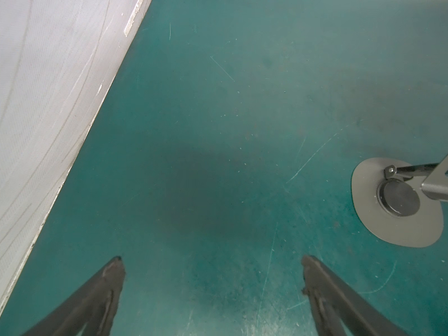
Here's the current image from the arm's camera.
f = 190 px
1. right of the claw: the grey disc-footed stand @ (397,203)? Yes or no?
yes
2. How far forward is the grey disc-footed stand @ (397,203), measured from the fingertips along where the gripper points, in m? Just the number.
0.086
